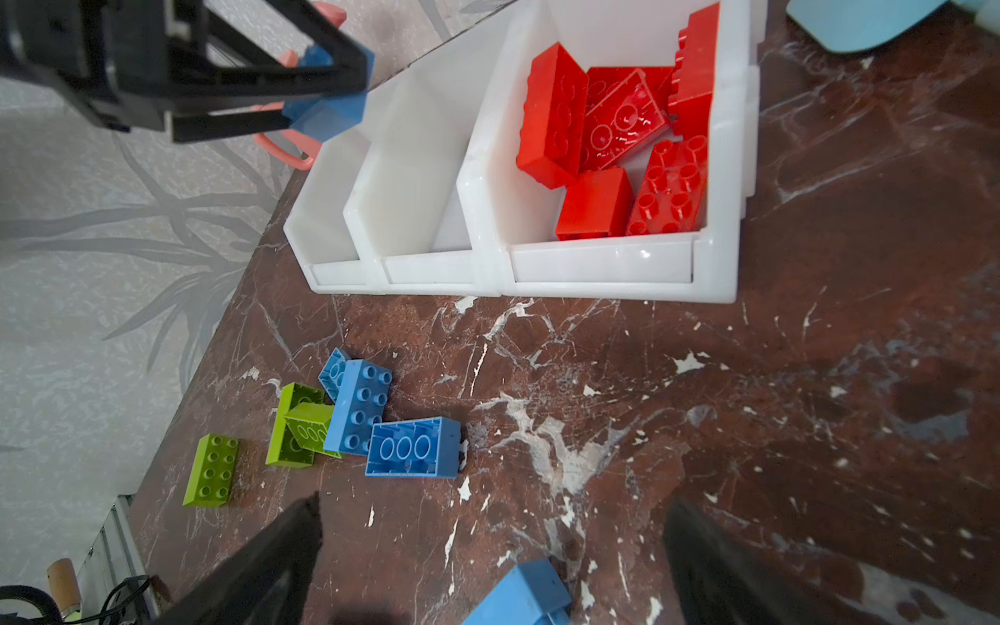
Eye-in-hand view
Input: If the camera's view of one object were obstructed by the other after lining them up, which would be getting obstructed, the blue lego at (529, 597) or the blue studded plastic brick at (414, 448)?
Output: the blue studded plastic brick
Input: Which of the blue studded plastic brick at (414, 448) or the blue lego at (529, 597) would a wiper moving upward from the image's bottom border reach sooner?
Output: the blue lego
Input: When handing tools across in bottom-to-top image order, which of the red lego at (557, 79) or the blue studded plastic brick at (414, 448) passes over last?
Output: the red lego
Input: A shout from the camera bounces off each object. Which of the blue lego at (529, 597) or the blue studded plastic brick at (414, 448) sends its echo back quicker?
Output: the blue lego
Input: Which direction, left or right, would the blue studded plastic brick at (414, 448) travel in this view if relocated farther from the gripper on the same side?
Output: left
